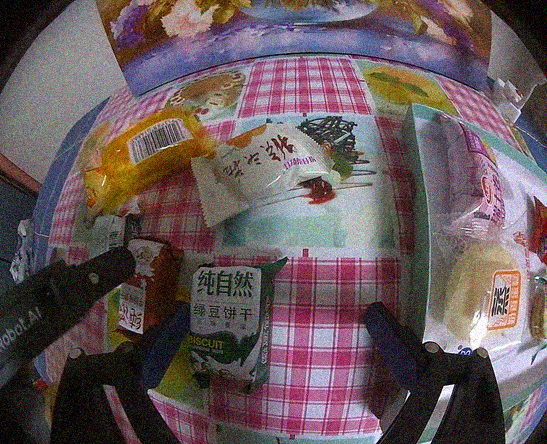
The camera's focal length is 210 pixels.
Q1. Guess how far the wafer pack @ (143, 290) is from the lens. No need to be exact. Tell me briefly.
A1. I'd say 0.11 m.

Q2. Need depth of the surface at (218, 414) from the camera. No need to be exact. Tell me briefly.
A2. Approximately 0.10 m.

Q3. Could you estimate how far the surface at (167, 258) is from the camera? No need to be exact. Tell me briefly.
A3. Depth: 0.12 m.

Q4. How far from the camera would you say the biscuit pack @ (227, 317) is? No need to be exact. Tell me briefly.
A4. 0.10 m.

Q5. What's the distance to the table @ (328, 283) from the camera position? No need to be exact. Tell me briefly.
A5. Approximately 0.12 m.

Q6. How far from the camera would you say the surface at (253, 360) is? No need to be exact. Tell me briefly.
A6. The camera is 0.09 m from the surface at (253, 360).

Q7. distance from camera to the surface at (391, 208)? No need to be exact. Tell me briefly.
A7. Depth: 0.12 m.

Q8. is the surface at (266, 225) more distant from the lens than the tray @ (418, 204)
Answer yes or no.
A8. yes

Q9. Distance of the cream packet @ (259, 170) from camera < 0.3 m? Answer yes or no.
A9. yes

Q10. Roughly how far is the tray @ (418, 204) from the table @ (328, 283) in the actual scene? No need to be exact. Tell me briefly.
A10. Somewhere around 0.07 m.

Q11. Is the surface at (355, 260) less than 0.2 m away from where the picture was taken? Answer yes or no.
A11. yes

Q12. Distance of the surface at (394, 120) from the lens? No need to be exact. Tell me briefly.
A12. 0.14 m or so.

